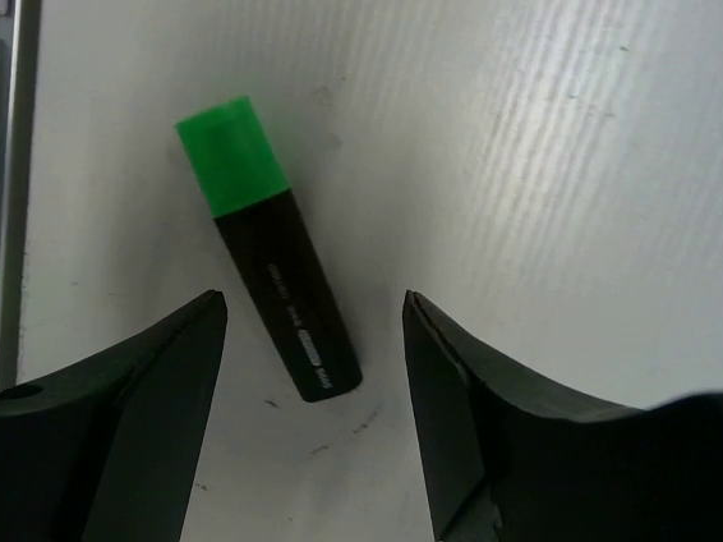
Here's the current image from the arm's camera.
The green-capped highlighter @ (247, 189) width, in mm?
around 25 mm

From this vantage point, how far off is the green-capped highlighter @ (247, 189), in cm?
around 15.6 cm

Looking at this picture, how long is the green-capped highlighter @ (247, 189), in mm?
around 103 mm

